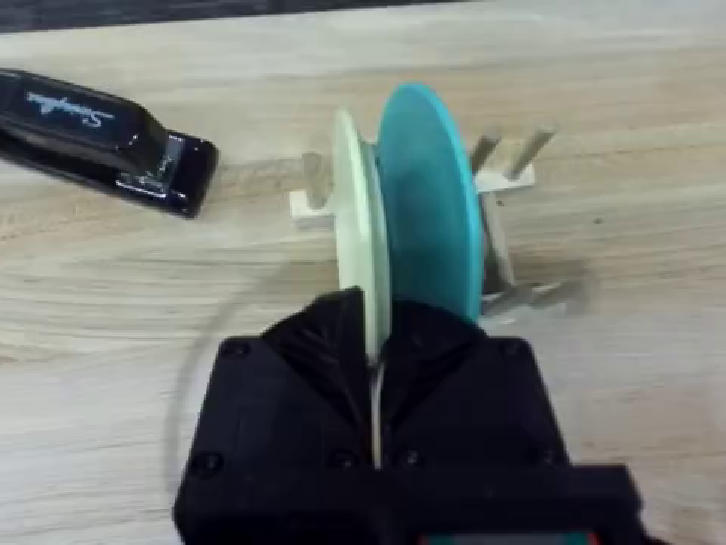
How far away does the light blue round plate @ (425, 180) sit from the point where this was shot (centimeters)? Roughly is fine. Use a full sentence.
The range from the camera to the light blue round plate @ (425, 180) is 21 cm.
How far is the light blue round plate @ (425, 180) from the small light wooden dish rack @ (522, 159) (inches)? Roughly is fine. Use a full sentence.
distance from the light blue round plate @ (425, 180) to the small light wooden dish rack @ (522, 159) is roughly 4 in
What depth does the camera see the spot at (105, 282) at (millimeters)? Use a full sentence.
Along the camera's viewing axis, the spot at (105, 282) is 280 mm out.
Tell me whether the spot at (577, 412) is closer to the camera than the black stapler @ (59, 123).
no
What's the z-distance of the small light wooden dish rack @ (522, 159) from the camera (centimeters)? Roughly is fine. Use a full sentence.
Looking through the camera, the small light wooden dish rack @ (522, 159) is about 27 cm away.
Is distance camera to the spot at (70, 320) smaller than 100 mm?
no
